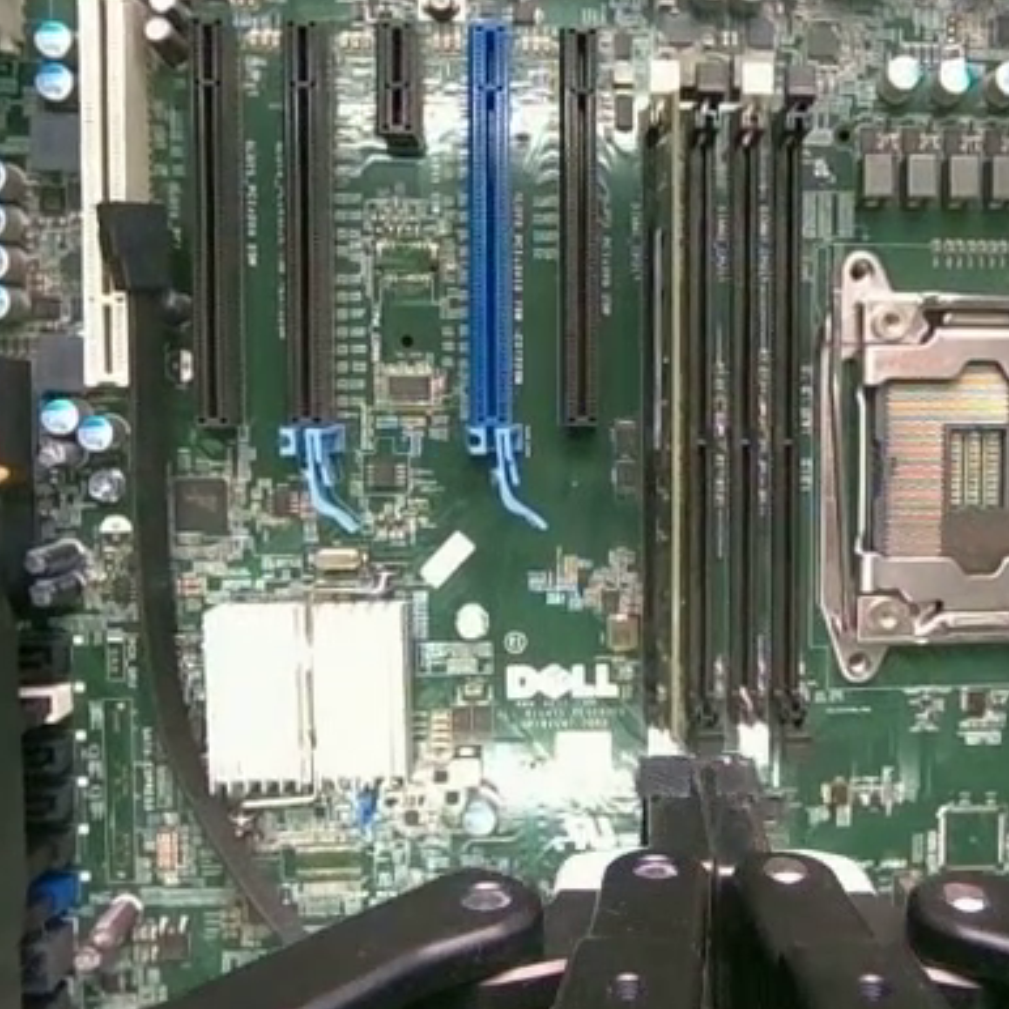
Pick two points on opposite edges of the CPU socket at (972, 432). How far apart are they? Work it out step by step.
True span ≈ 8.3 cm
Opposite edges: (971, 295), (974, 643)
Span in pixels = √((974 − 971)² + (643 − 295)²) = 348 px
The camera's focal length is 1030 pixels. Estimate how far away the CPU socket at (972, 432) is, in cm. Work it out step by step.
Depth = focal length × true span / span in pixels = 1030 × 8.3 / 348 = 24.6 cm
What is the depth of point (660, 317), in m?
0.235
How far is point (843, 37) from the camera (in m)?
0.244
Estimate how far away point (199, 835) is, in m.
0.239
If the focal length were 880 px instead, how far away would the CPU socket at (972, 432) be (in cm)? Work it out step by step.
Depth = focal length × true span / span in pixels = 880 × 8.3 / 348 = 21.0 cm
